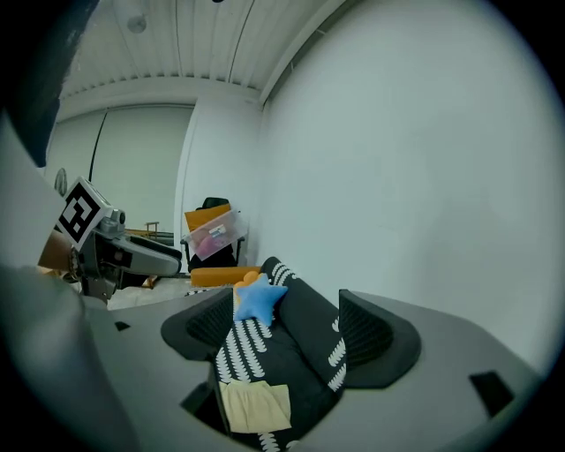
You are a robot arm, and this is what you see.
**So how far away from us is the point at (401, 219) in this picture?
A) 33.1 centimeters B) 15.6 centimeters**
A)

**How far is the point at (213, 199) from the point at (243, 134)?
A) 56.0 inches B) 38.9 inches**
B)

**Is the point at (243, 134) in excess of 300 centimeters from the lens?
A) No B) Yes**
A)

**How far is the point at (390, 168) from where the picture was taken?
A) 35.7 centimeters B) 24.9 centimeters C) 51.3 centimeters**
A)

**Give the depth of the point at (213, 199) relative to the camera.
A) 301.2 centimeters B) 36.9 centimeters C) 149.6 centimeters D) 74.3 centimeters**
C)

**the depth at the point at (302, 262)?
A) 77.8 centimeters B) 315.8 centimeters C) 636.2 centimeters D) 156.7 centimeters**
A)

